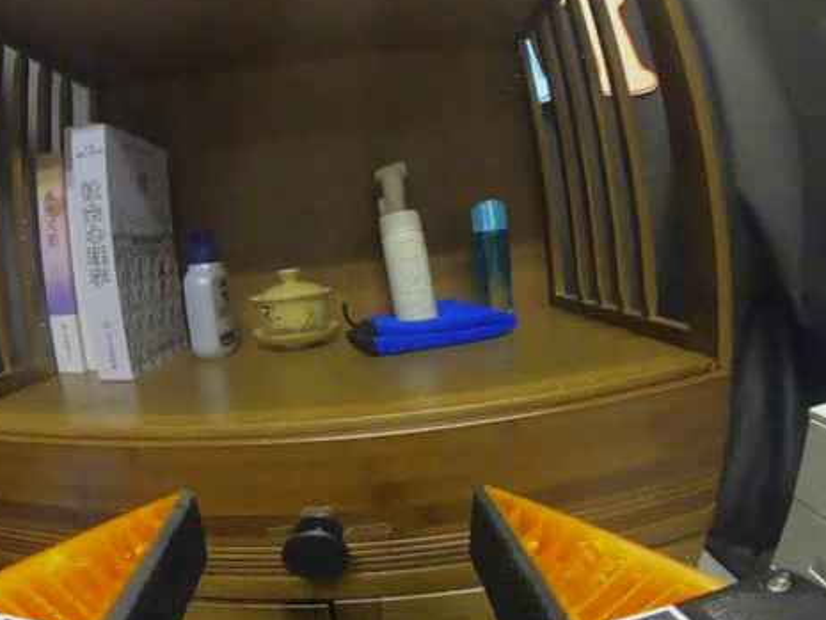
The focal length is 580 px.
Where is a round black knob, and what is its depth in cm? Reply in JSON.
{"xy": [318, 555], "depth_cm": 26.9}
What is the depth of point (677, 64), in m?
0.31
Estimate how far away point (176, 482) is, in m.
0.31
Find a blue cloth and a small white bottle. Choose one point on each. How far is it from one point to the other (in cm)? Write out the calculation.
Blue cloth: pixel (460, 324), depth ≈ 49.9 cm
Small white bottle: pixel (208, 306), depth ≈ 53.0 cm
Gap in the image plane ≈ 22.8 cm
Depth gap = 53.0 - 49.9 = 3.1 cm
Total distance = √(gap in the image plane² + depth gap²) = √(22.8² + 3.1²) = 23.0 cm
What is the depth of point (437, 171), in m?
0.66
